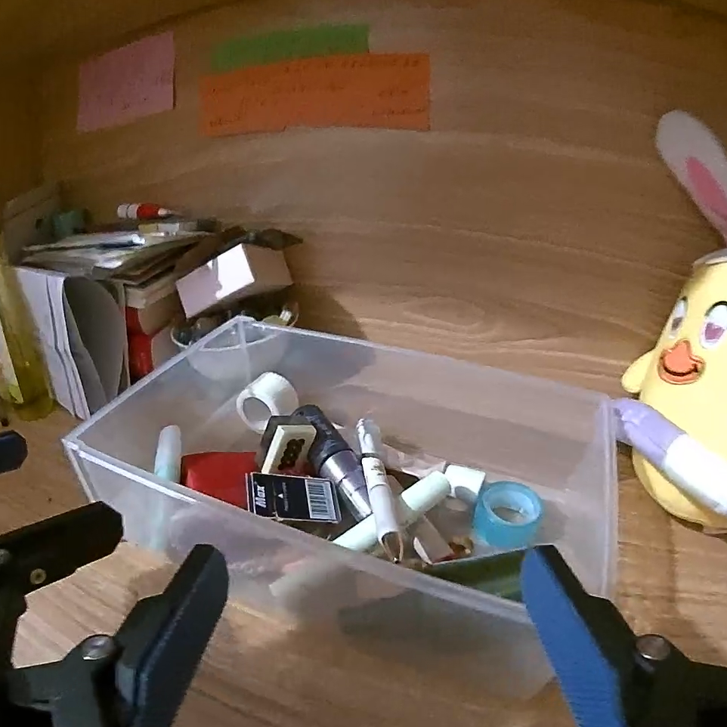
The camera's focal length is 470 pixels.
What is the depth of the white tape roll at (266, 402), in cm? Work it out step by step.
Physical span ≈ 4.4 cm
Opposite edges: (240, 418), (291, 384)
Span in the image = √((291 - 240)² + (418 - 384)²) = 61 px
Depth = focal length · physical span / span in the image = 470 · 4.4 / 61 = 33.9 cm
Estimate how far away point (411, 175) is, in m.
0.321
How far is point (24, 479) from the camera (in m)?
0.291
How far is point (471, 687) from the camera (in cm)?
18.7
